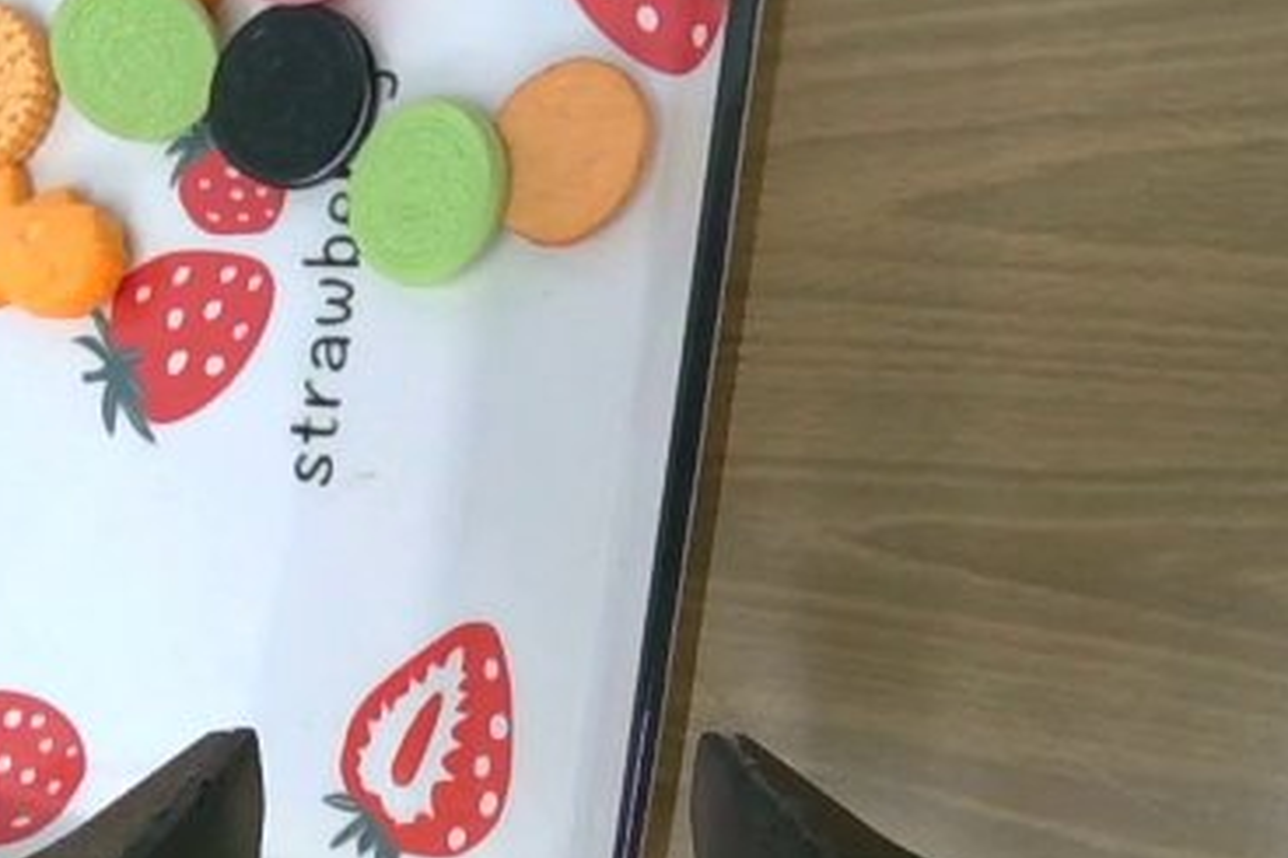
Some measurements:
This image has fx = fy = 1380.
Q: check: width of the orange cookie at (579, 124) < 20 mm?
A: no
Q: Depth to the white strawberry tray, please. Use millimeters. Just the number.
A: 345
Q: the depth at the black cookie at (299, 89), in millimeters? Just the number.
A: 343
